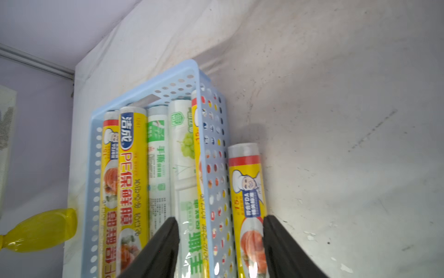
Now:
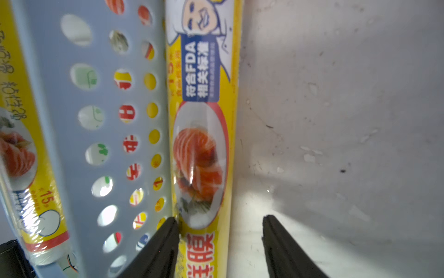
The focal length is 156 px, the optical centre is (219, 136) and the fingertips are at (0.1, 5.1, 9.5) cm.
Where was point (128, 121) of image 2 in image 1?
[220, 230]
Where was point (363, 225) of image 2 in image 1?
[350, 275]
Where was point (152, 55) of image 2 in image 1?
[224, 195]
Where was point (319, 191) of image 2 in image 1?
[322, 257]
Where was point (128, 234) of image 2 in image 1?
out of view
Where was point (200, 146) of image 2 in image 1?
[256, 239]
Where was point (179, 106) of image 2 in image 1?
[243, 220]
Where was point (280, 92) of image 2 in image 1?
[286, 203]
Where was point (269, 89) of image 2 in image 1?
[280, 201]
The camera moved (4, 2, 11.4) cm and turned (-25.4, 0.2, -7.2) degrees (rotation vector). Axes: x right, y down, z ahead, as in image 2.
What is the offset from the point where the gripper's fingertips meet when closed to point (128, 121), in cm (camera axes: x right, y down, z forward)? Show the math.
Match in image 1: (220, 230)
Lens distortion: small
Corrected for the turn = (220, 230) rotated by (25.4, -0.2, 7.2) degrees = (213, 151)
Shift in x = 213 − 128 = 85 px
Pixels from centre = 213 − 219 = -6 px
Depth = (focal length × move right − pixels from centre × move ahead) / shift = (156 × 4 − (-6) × 11.4) / 85 = (624 − (-68.4)) / 85 = 692.4 / 85 = 8.1 cm
Right of the camera = (x − centre x) × depth / focal length = (128 − 219) × 8.1 / 156 = -4.7 cm
Down from the camera = (y − centre y) × depth / focal length = (121 − 136) × 8.1 / 156 = -0.8 cm
From the fingertips = (right, down, depth) − fingertips = (-4.7, -0.8, 8.1) − (0.1, 5.1, 9.5) = (-4.8, -5.9, -1.4) cm
Between the fingers? no
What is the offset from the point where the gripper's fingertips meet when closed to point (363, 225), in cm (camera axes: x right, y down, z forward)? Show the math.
Match in image 1: (350, 275)
Lens distortion: small, but non-square pixels can throw off triangulation
Depth by eye ≈ 8.4 cm
Right of the camera ≈ 7.8 cm
Down from the camera ≈ 4.5 cm
From the fingertips = (right, down, depth) − fingertips = (7.8, 4.5, 8.4) − (0.1, 5.1, 9.5) = (7.7, -0.6, -1.1) cm
Between the fingers? no
